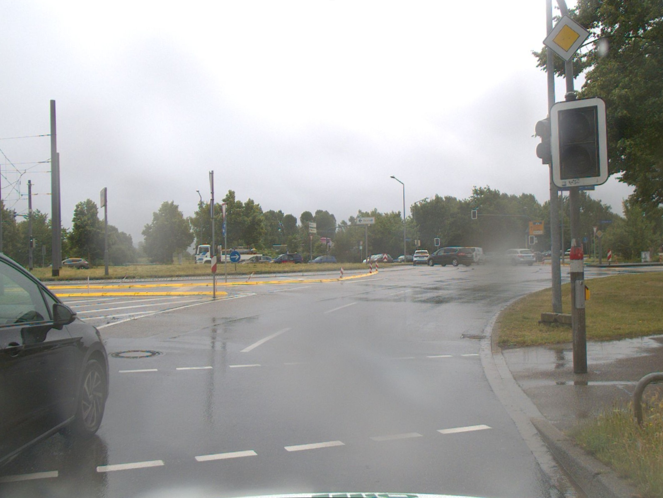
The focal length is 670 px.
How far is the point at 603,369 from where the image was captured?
829cm

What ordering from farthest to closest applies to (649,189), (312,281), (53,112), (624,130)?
1. (53,112)
2. (312,281)
3. (649,189)
4. (624,130)

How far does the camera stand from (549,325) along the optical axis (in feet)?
40.1

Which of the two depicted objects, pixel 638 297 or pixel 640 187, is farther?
pixel 640 187

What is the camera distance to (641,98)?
56.8 feet

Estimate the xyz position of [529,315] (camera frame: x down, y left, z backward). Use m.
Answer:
(1.30, -4.07, -13.77)

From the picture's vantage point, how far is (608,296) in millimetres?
18754

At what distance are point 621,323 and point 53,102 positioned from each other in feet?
99.6

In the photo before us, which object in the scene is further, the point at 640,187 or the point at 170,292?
the point at 640,187

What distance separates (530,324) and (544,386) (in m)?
5.01

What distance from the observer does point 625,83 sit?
1549cm

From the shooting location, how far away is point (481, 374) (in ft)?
27.0

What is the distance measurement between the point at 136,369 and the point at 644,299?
46.7ft

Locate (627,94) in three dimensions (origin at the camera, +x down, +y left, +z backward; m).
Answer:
(-3.31, -6.66, -15.08)

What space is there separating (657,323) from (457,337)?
387cm

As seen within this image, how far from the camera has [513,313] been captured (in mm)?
14336

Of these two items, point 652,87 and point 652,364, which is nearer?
point 652,364

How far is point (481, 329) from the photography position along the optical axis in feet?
42.2

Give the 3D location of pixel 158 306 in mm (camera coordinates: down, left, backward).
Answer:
(1447, 4603, -17795)

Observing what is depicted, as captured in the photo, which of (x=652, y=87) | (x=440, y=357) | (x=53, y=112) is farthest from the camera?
(x=53, y=112)

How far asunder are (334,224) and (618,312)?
31.6 metres

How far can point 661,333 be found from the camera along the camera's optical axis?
11.7 m

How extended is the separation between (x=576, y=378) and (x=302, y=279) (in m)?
23.1
